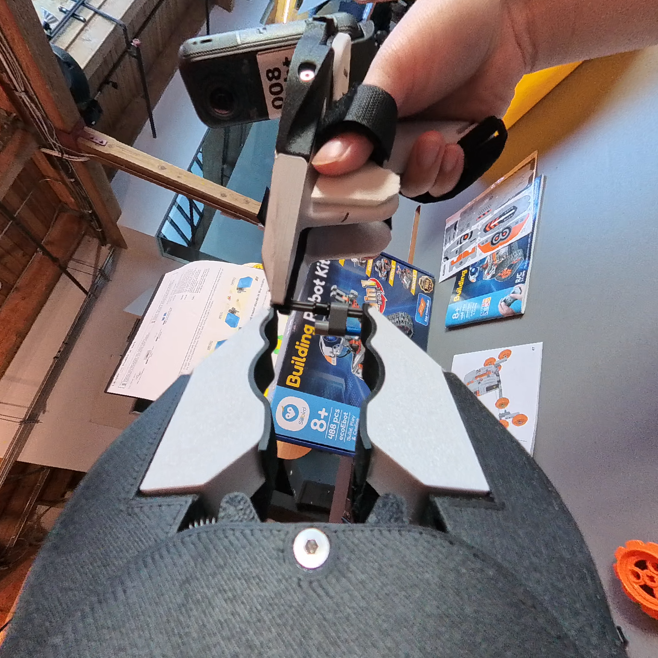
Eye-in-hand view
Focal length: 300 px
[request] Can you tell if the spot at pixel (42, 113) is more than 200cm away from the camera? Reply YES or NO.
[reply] YES
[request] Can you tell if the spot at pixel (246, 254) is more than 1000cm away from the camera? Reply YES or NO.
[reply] NO
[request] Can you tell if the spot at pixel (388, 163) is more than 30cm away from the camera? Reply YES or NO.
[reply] NO
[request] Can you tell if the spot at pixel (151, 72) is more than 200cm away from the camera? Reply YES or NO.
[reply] YES
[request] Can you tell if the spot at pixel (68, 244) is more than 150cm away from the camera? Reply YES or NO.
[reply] YES
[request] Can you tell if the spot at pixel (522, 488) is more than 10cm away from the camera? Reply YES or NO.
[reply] NO
